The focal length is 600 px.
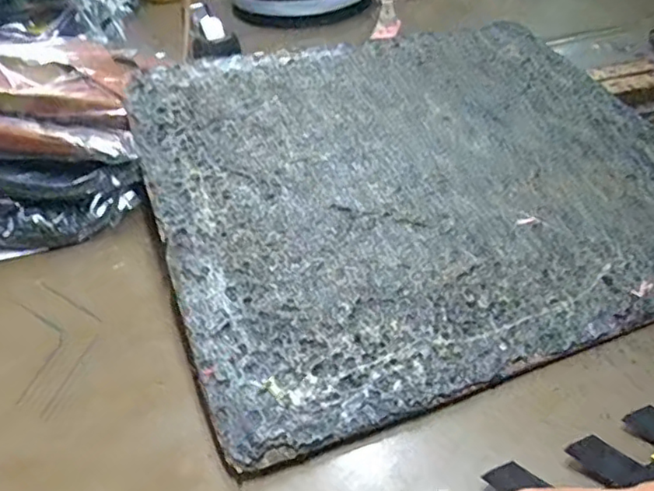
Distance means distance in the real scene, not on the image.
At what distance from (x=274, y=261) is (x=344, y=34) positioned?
836 mm

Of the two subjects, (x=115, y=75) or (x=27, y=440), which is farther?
(x=115, y=75)

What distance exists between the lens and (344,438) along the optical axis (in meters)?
0.457

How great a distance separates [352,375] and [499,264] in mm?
181

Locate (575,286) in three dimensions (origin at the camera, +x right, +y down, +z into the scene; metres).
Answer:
(0.228, 0.038, 0.535)

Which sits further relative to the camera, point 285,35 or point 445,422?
point 285,35

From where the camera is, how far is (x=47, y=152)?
66.5 cm

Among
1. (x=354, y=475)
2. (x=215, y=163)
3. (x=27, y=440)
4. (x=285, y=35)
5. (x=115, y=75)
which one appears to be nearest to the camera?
(x=354, y=475)

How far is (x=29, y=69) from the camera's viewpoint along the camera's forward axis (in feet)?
2.404

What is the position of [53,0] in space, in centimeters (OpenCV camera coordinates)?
(-36.4, -32.7, 84.5)

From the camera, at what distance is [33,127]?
661 mm

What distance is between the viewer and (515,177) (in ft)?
2.107

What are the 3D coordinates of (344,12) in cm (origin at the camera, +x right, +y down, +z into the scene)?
(3.8, -48.5, 126.7)

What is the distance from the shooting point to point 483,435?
454mm

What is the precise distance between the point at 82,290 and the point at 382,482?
387 millimetres

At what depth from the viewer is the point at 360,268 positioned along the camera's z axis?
1.833 ft

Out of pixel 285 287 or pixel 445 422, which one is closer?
pixel 445 422

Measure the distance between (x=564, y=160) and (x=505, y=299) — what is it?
22.5cm

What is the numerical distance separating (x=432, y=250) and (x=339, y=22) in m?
0.845

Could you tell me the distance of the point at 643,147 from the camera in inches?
26.22

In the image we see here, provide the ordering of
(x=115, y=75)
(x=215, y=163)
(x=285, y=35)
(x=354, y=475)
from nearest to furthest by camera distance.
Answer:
(x=354, y=475), (x=215, y=163), (x=115, y=75), (x=285, y=35)

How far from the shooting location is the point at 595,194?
24.54 inches

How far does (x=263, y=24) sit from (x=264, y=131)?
0.705 m
